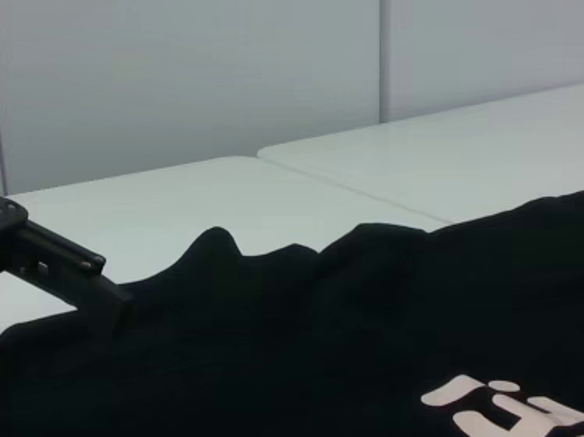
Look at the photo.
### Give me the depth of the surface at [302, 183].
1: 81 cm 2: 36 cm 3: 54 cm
1

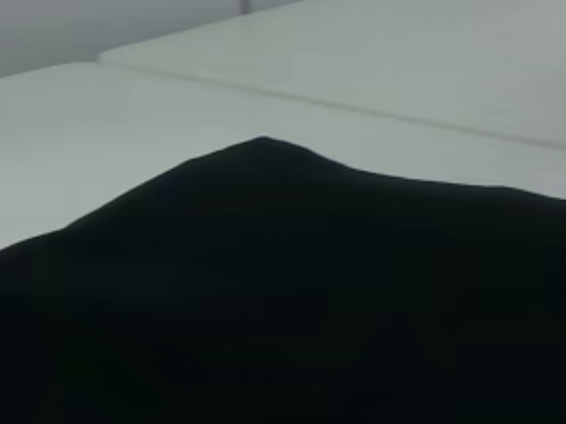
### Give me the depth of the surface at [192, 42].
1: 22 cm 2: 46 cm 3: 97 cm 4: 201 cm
3

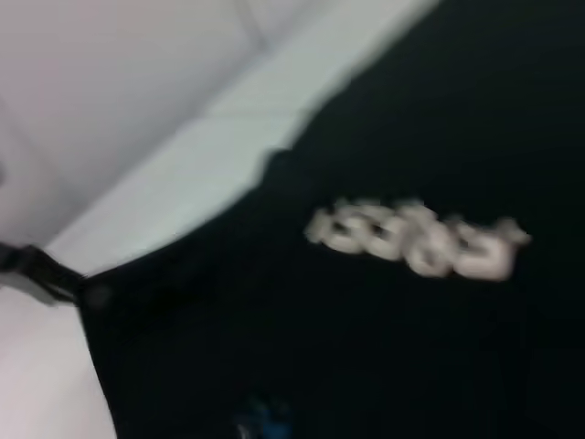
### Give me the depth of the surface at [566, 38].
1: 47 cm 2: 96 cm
1

